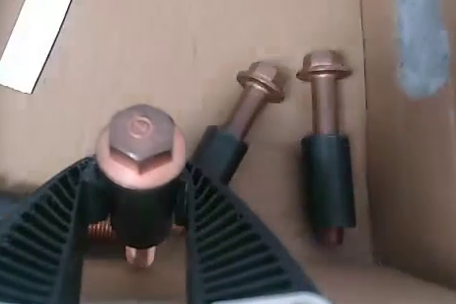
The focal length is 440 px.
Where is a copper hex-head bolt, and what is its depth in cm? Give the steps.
Location: (324, 68)
Edges: (324, 50), (324, 133)
Apparent size = 133 − 50 = 83 px
True size ≈ 3.5 cm
Distance from the camera = focal length × true size / apparent size = 440 × 3.5 / 83 = 18.6 cm
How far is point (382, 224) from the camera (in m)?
0.175
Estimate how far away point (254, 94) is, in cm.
18.0
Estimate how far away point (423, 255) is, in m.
0.151
